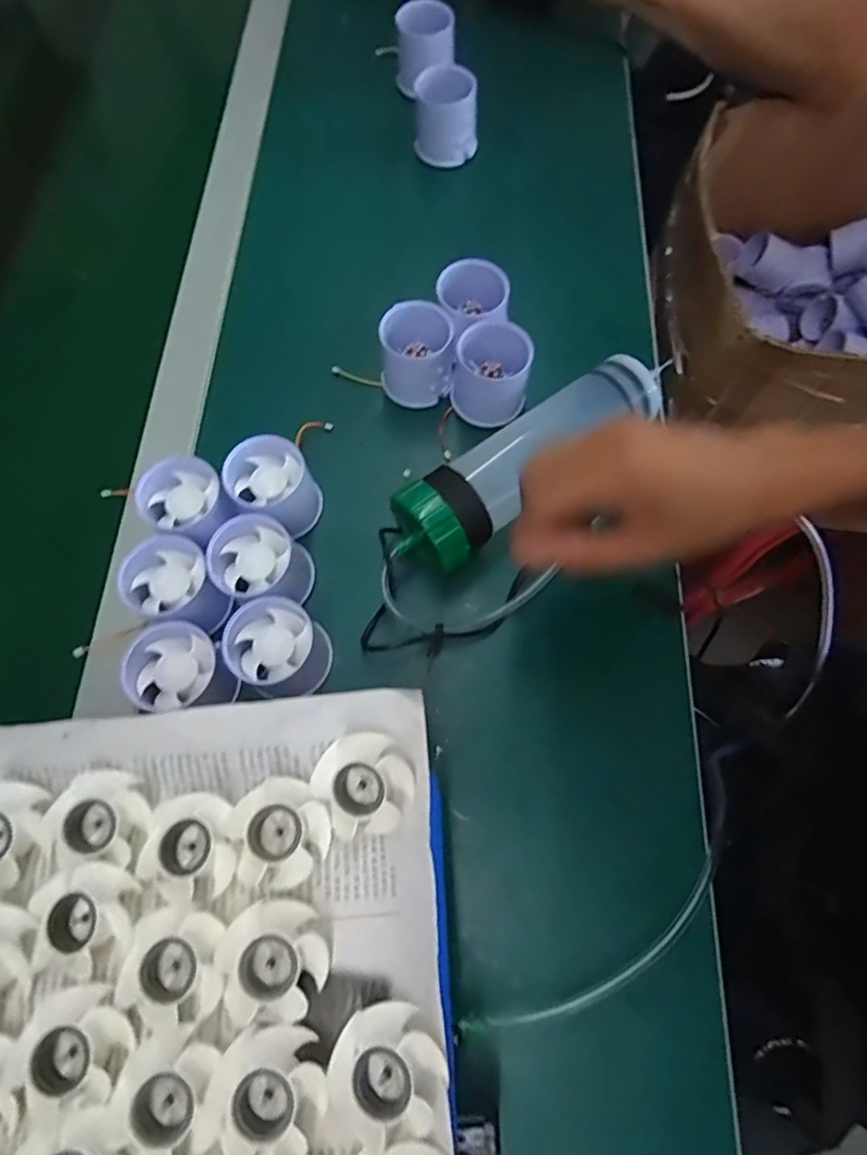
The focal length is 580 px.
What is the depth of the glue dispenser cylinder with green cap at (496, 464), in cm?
39.0
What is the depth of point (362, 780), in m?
0.252
